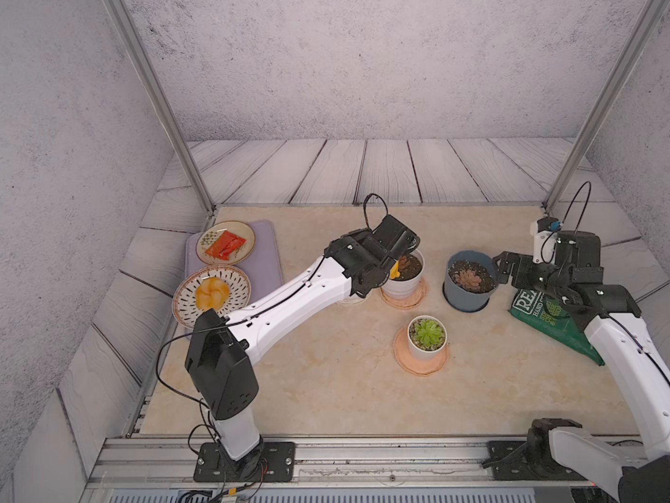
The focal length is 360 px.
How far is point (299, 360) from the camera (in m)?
0.897
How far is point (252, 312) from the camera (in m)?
0.474
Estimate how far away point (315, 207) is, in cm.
123.7
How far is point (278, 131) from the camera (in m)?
1.059
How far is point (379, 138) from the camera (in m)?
1.075
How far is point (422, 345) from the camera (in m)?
0.825
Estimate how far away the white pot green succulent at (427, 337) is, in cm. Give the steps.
Edges: (407, 337), (447, 337)
True size ≈ 9.3 cm
Size in pixels = 447 − 407 = 40 px
Depth = focal length × true size ÷ size in pixels = 360 × 9.3 ÷ 40 = 83.7 cm
